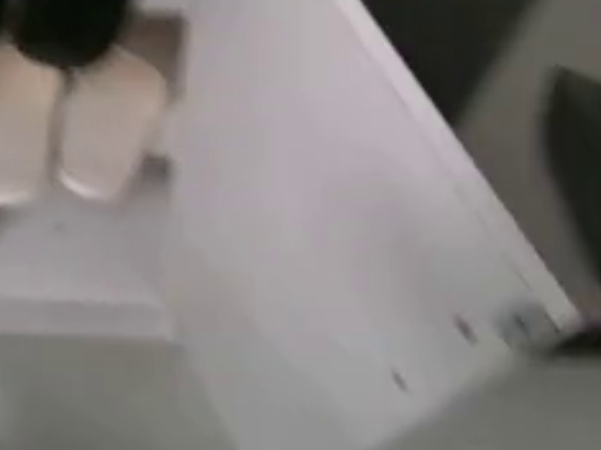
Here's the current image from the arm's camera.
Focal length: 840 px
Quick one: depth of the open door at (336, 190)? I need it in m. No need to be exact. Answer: Estimated at 0.45 m.
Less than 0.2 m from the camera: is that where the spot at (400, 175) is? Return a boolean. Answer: false
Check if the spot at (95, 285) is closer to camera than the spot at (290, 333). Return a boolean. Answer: false
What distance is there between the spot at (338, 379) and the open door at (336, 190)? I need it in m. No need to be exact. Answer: Somewhere around 0.17 m.
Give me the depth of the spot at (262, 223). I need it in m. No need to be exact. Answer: Estimated at 0.59 m.
